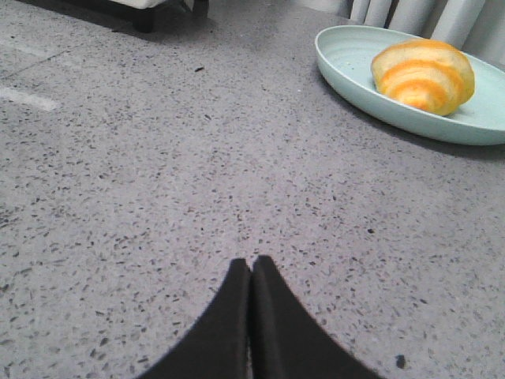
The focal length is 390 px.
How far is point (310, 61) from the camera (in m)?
0.389
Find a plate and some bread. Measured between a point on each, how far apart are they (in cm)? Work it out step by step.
Plate: at (356, 67), depth ≈ 39.3 cm
Bread: at (424, 76), depth ≈ 30.2 cm
Gap across the image ≈ 4.5 cm
Depth gap = 39.3 − 30.2 = 9.1 cm
Distance = √(gap across the image² + depth gap²) = √(4.5² + 9.1²) = 10.2 cm
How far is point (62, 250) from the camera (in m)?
0.159
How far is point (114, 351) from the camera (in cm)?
13.2
